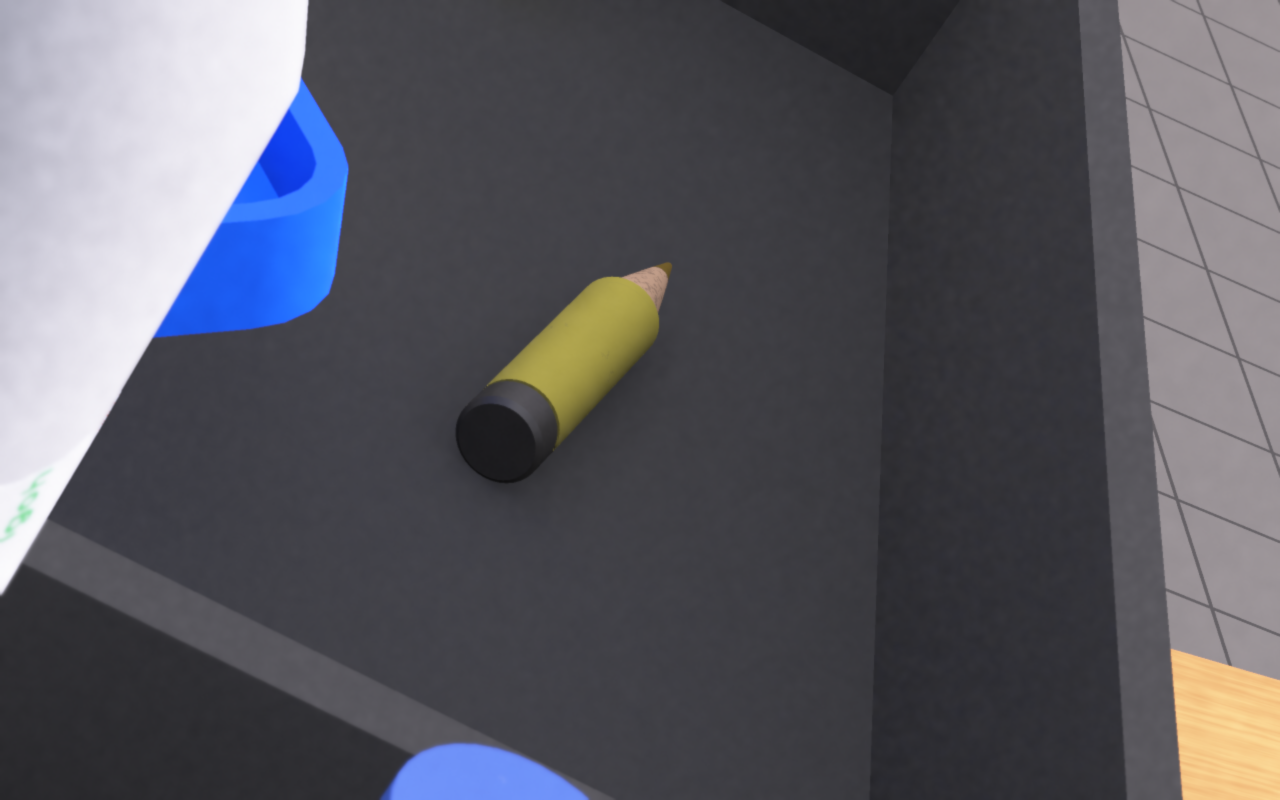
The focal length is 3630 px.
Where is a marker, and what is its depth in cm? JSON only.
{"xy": [561, 375], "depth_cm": 62.8}
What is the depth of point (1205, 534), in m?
0.75
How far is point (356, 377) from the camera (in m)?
0.62
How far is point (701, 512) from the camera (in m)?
0.65
